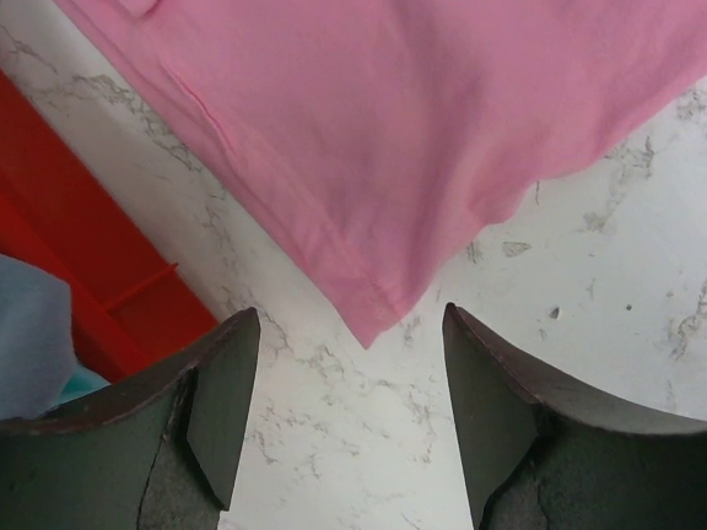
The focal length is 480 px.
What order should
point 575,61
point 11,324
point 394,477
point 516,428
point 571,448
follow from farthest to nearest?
1. point 394,477
2. point 575,61
3. point 11,324
4. point 516,428
5. point 571,448

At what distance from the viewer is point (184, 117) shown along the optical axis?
218 mm

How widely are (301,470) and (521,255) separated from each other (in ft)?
0.584

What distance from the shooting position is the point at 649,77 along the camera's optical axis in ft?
0.528

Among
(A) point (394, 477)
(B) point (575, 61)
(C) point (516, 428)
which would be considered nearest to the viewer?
(C) point (516, 428)

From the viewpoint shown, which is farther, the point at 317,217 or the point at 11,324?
the point at 317,217

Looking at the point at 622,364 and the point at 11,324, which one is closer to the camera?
the point at 11,324

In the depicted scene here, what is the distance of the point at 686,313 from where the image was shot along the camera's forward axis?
186 mm

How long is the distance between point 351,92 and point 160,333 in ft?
0.427

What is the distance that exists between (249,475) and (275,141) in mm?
203

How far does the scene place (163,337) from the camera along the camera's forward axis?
20.9 cm

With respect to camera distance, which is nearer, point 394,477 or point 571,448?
point 571,448

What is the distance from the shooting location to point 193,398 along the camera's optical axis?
0.090 m

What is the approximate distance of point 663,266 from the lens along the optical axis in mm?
182

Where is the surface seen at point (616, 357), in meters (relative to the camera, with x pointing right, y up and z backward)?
(0.110, -0.039, -0.201)

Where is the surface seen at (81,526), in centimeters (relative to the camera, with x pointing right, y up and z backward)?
(-3.4, -3.3, -6.0)

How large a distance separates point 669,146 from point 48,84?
0.273 metres

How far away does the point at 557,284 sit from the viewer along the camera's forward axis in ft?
0.645

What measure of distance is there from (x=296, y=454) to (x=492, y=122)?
0.679ft

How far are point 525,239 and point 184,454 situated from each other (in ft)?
0.504

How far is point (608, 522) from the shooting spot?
0.060m

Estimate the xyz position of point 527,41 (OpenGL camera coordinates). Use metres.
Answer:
(0.061, 0.079, -0.168)

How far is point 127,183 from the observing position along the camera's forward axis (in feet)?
0.789
